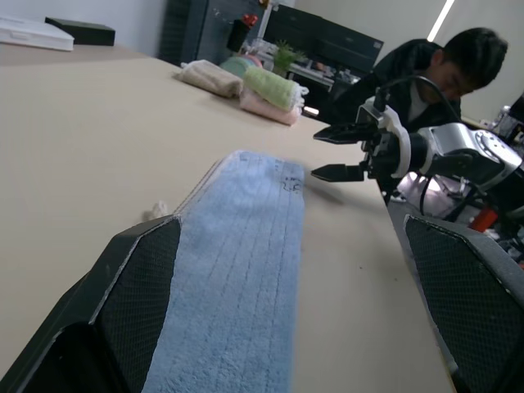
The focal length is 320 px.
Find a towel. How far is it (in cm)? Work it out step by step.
Pixel: (251, 102)
Edge pixels: (240, 96), (298, 118)
Span in pixels = √((298 − 240)² + (118 − 96)²) = 62 px
Real span ≈ 13.2 cm
Depth = focal length × real span / span in pixels = 320 × 13.2 / 62 = 68.1 cm
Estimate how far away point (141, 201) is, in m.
0.276
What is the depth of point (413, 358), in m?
0.226
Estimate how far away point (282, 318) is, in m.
0.209
